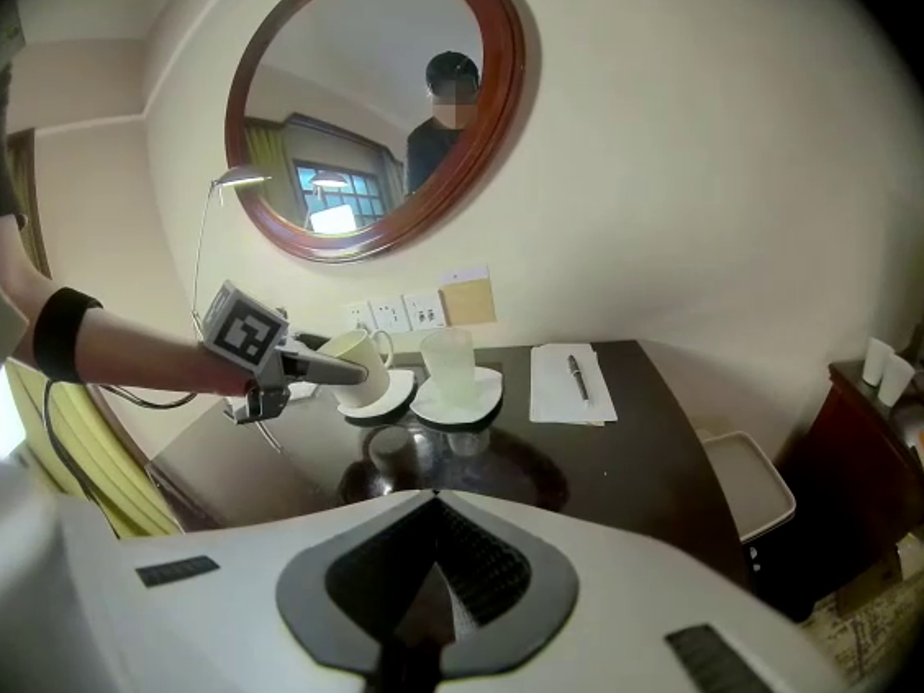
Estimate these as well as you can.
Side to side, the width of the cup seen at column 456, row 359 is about 6.6 cm.
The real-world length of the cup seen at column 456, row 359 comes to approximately 11.3 cm.
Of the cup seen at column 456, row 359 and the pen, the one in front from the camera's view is the cup.
